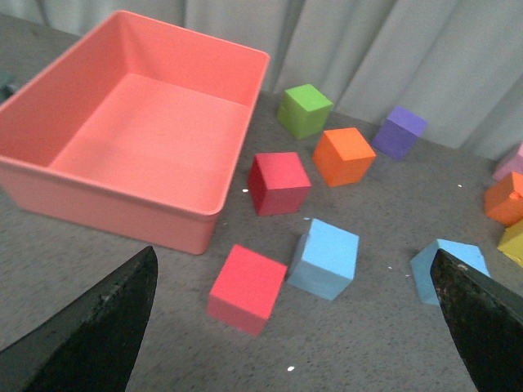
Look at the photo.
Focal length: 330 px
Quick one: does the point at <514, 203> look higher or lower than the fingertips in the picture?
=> The point at <514, 203> is higher in the picture.
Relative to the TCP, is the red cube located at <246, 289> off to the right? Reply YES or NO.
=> NO
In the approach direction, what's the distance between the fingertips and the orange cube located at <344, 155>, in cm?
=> 35.8 centimeters.
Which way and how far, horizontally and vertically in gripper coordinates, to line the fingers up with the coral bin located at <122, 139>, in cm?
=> The in-plane displacement from the gripper axis to the coral bin located at <122, 139> amounts to 21.1 centimeters to the left and 9.3 centimeters down.
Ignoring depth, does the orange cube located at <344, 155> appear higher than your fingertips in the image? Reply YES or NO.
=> YES.
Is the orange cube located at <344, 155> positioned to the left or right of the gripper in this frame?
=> Looks like right.
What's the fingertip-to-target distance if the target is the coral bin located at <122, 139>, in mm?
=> Estimated at 442 millimeters.
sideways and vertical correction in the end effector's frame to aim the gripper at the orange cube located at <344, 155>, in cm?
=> The gripper should go 11.0 centimeters to the right and 11.1 centimeters down.
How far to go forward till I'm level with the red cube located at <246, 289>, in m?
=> Roughly 0.149 meters.
